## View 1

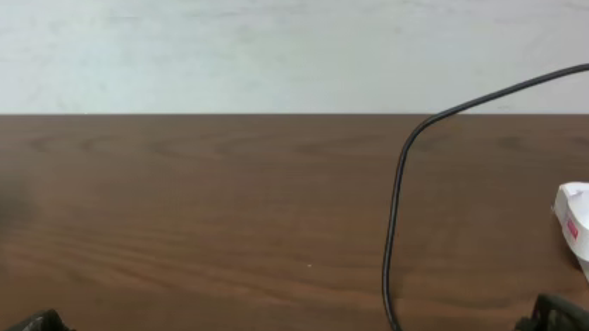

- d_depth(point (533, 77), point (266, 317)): 24.3 cm
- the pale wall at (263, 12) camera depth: 58.3 cm
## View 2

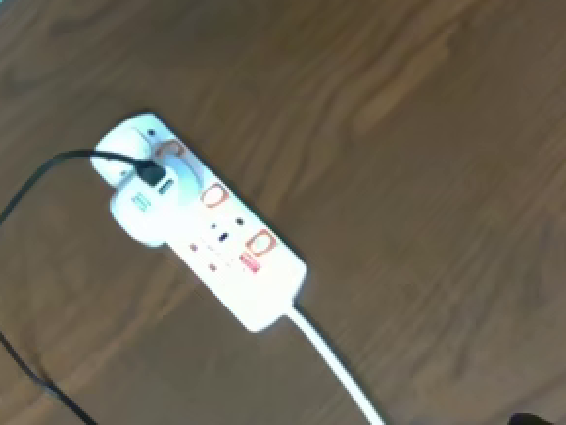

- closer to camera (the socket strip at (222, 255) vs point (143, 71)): The socket strip at (222, 255)
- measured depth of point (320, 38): 55.7 cm
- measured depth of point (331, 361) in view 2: 48.2 cm
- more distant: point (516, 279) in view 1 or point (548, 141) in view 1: Point (548, 141) in view 1
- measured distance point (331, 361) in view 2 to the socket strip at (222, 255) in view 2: 11.3 cm
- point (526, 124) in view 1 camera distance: 53.8 cm
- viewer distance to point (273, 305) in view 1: 32.7 cm
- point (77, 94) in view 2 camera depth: 56.9 cm
